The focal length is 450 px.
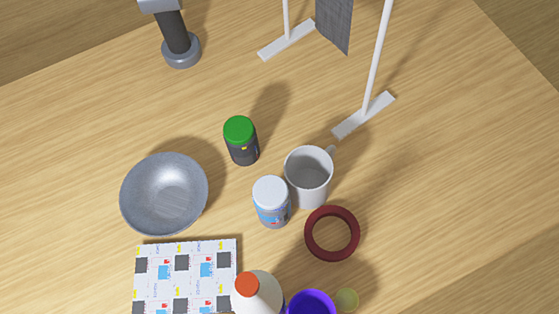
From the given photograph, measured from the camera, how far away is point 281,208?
0.78m

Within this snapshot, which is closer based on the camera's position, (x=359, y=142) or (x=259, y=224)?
(x=259, y=224)

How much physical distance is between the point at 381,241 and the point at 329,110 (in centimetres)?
30.7

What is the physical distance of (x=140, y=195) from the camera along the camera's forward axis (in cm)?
91.0

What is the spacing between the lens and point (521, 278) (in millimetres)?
1434

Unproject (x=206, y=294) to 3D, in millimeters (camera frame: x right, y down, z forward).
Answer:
(-134, 253, 815)

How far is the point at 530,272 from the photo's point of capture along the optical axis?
1440 mm

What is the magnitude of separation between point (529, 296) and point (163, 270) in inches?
46.46

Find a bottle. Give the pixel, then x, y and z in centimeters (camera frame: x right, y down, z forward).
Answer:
[258, 300], at (-2.8, 19.3, 59.8)

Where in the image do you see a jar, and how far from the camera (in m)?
(272, 201), 0.763 m

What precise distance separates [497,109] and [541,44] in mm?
1073

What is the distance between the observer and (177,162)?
3.009ft

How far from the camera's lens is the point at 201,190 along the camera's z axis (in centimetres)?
89.9

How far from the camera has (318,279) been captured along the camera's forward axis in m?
0.84

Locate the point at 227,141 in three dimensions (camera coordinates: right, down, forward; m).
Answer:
(-0.100, -0.030, 0.858)

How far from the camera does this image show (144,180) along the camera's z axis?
917mm

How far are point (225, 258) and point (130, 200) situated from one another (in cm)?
22.9

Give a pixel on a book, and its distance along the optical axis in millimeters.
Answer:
(184, 278), 830 millimeters

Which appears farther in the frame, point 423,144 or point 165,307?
point 423,144
